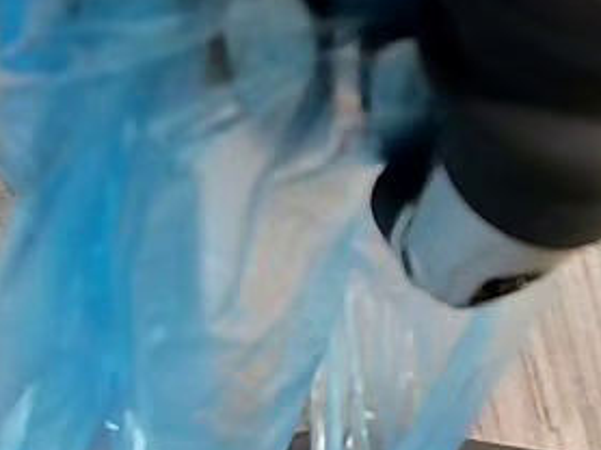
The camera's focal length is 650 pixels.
Prompt: Depth ordering question: the surface at (187, 178) in front of the surface at (552, 427) relative to the camera?
1) No
2) Yes
Response: 2

Prompt: Estimate how far the surface at (187, 178) lies from the surface at (589, 221) in the physical scene. Round it.
Response: 4 inches

Prompt: Which has the lower depth value, the surface at (195, 18) or the surface at (163, 226)?
1) the surface at (195, 18)
2) the surface at (163, 226)
Response: 1

Prompt: How far away from the viewer does the surface at (370, 46) sit?
1) 3 inches
2) 4 inches
Response: 2

